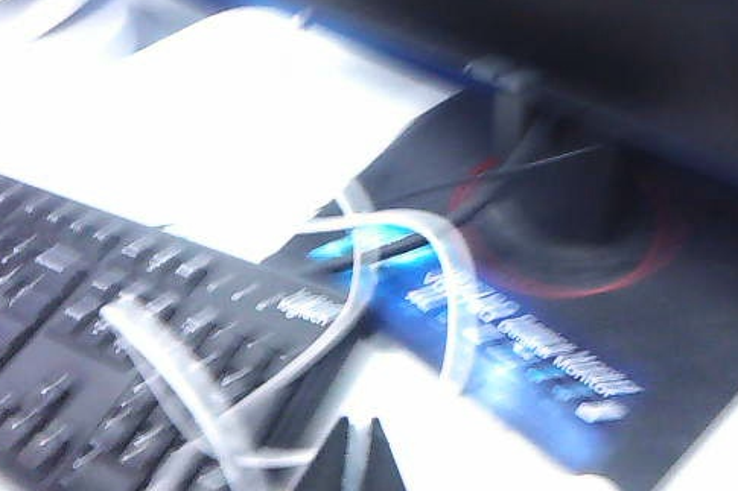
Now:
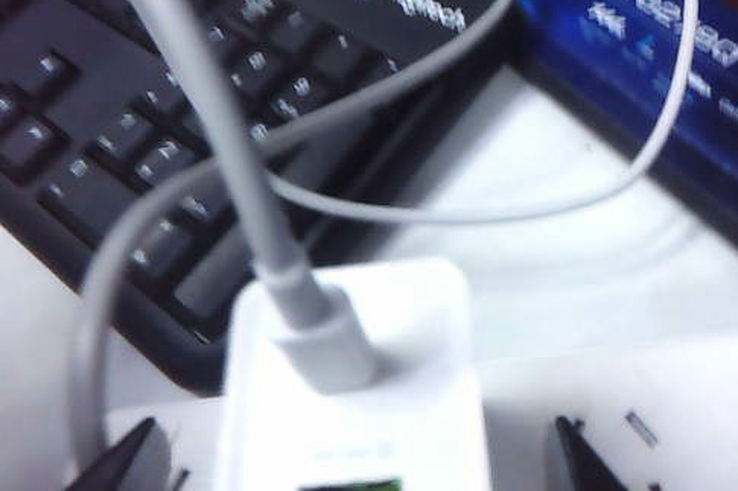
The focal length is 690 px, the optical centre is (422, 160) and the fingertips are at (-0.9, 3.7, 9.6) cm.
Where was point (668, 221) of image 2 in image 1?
[486, 421]
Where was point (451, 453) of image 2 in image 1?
out of view
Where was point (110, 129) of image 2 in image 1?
[98, 434]
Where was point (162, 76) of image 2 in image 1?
[129, 390]
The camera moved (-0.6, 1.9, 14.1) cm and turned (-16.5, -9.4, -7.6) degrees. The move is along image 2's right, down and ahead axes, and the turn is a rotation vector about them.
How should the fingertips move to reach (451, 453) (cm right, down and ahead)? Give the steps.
In image 1: out of view, so can't triangulate
Depth ≈ 8.6 cm
Right of the camera = (x - centre x) · depth / focal length = (451 - 422) · 8.6 / 690 = 0.4 cm
Down from the camera = (y - centre y) · depth / focal length = (453 - 160) · 8.6 / 690 = 3.7 cm
Offset = (right, down, depth) - fingertips = (0.4, 3.7, 8.6) - (-0.9, 3.7, 9.6) = (1.3, 0.0, -1.0) cm
Would closing now pinch that exact spot? yes
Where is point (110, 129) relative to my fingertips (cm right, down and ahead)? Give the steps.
In image 1: (98, 434)
Lens distortion: small
With the camera's turn undone = (98, 434) rotated by (16.5, 9.4, 7.6) degrees = (225, 181)
Disparity in x = 225 - 110 = 115 px
Pixels from centre = 225 - 422 = -197 px
Depth = (focal length · move right - pixels from centre · move ahead) / disparity = (690 · (-0.6) - (-197) · 14.1) / 115 = (-414 - (-2777.7)) / 115 = 2363.7 / 115 = 20.6 cm
Right of the camera = (x - centre x) · depth / focal length = (110 - 422) · 20.6 / 690 = -9.3 cm
Down from the camera = (y - centre y) · depth / focal length = (129 - 160) · 20.6 / 690 = -0.9 cm
Offset = (right, down, depth) - fingertips = (-9.3, -0.9, 20.6) - (-0.9, 3.7, 9.6) = (-8.4, -4.6, 11.0) cm
Would closing now pinch that exact spot? no
